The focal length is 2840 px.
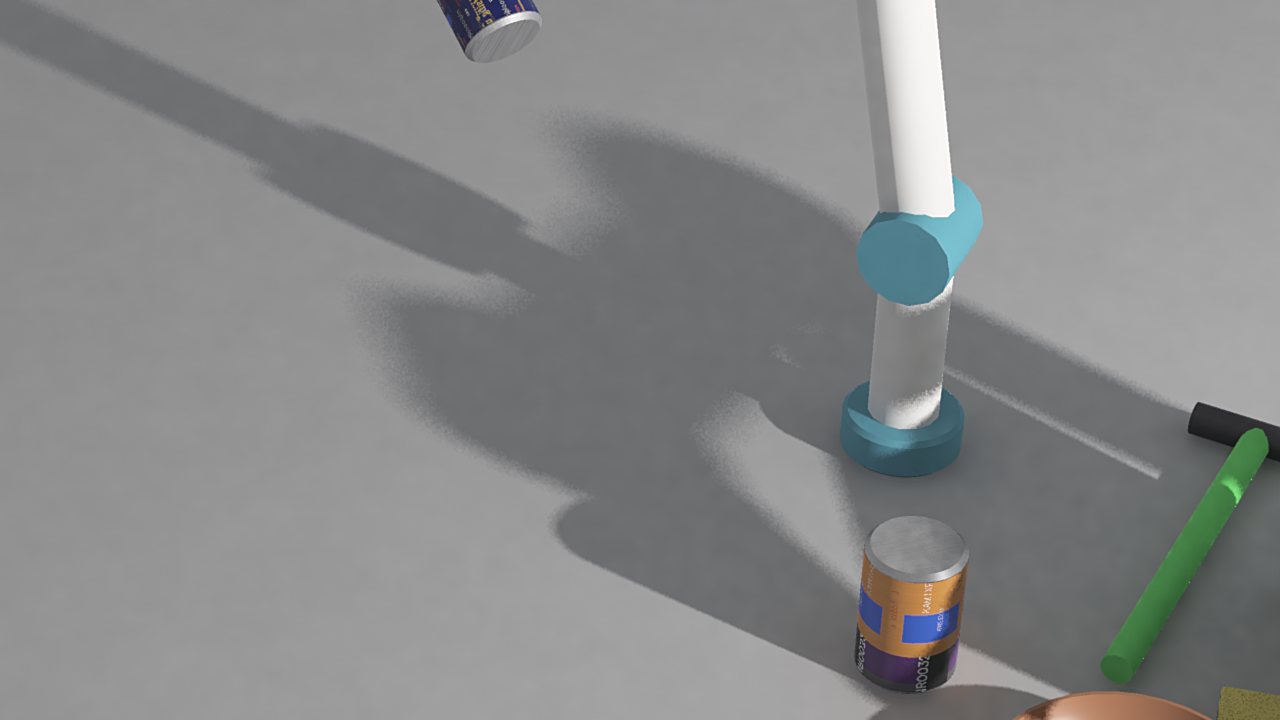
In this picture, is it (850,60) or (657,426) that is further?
(850,60)

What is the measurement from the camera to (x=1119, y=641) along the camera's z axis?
2054mm

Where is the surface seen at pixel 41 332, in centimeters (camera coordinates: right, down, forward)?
(-50.2, -2.3, 238.4)

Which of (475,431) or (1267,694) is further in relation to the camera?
(475,431)

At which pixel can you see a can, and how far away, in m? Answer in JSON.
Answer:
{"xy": [911, 604], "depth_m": 1.986}

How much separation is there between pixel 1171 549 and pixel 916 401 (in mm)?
229

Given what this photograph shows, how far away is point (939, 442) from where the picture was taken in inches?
87.99

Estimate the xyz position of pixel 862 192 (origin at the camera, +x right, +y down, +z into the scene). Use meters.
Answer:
(0.204, -0.153, 2.604)

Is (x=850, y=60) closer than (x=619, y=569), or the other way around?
(x=619, y=569)

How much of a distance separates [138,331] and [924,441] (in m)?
0.670

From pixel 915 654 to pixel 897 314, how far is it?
0.299m

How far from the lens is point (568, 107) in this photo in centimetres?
271.8

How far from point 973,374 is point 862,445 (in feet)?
0.560

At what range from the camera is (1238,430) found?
2.276 m

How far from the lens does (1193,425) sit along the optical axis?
2291 mm

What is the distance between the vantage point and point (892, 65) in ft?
6.797

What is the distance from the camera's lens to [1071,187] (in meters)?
2.620

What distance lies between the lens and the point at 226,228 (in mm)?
2525
